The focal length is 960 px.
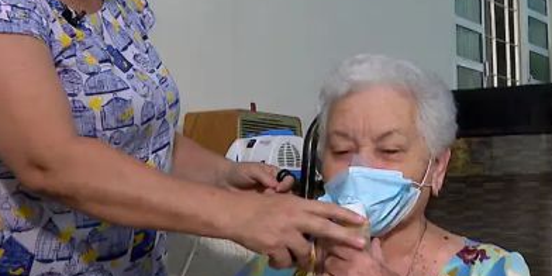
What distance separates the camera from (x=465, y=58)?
13.3ft

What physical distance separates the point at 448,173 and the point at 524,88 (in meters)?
0.21

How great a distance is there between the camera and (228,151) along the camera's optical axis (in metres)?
2.17

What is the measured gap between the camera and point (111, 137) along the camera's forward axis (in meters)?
1.39

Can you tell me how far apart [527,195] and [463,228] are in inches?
5.2

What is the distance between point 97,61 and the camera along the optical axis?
140cm

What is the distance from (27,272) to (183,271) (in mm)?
806

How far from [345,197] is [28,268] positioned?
453 mm

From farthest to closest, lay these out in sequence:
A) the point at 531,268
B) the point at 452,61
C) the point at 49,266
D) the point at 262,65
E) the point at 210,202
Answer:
the point at 452,61 > the point at 262,65 > the point at 531,268 > the point at 49,266 > the point at 210,202

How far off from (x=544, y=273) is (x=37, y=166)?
890mm

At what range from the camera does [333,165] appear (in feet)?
4.99

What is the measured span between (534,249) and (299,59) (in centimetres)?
145

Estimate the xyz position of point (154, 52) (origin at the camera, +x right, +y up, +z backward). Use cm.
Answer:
(-20, 14, -156)

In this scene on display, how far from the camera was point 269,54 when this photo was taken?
2841 millimetres

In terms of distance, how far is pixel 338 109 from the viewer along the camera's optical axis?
5.04 ft

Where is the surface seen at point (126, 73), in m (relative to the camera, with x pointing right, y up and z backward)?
(-0.22, 0.10, -1.43)

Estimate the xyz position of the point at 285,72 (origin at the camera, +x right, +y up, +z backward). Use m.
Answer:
(0.03, 0.20, -2.91)

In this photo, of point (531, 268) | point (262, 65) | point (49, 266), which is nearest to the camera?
point (49, 266)

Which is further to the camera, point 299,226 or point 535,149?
point 535,149

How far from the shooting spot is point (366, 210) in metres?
1.37

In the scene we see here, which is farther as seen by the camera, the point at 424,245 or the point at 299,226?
the point at 424,245

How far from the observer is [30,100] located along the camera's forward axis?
1176 millimetres

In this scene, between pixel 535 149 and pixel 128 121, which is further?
pixel 535 149
